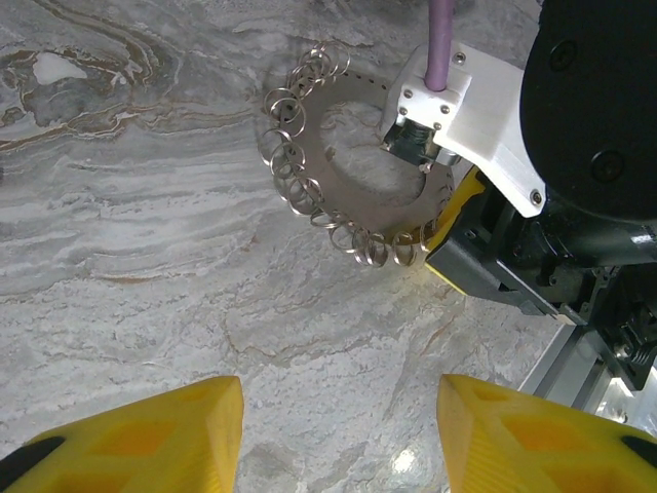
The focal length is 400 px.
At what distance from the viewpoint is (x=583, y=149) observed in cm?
8.1

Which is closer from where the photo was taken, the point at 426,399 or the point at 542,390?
the point at 426,399

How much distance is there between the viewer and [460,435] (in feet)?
0.26

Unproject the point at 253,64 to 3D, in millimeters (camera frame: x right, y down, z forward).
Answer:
(-51, -117, 256)

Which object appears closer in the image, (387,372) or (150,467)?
(150,467)

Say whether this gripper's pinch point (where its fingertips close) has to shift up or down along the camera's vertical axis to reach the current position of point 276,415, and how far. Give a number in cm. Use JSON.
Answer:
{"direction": "down", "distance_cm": 4.3}

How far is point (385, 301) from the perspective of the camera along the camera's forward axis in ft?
0.79

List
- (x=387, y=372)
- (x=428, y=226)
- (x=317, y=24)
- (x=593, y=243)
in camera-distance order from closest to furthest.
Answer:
(x=593, y=243) → (x=387, y=372) → (x=428, y=226) → (x=317, y=24)

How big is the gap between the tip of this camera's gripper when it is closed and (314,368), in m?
0.12

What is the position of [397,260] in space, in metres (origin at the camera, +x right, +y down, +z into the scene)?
(0.041, 0.008, 0.255)

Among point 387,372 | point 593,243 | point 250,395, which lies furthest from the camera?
point 387,372

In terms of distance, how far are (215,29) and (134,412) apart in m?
0.25

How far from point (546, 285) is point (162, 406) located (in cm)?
15.1

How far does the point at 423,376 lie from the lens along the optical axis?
0.23m

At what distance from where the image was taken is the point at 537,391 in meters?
0.27

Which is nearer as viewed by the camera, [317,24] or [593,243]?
[593,243]

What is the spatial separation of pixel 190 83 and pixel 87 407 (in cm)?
17.3

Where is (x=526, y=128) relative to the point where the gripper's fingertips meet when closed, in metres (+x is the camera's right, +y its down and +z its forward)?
(0.044, -0.063, 0.001)

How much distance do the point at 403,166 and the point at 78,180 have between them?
200mm

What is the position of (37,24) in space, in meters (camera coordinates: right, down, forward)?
(-0.148, -0.111, 0.199)

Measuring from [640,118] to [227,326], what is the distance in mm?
170

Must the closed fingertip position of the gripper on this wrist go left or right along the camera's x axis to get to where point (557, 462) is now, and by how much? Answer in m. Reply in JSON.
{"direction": "right", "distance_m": 0.031}

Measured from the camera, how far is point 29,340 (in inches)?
6.04

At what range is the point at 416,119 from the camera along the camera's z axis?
0.15 metres

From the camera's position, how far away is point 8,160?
0.17m

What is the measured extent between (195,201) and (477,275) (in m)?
0.15

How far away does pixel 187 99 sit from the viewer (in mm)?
224
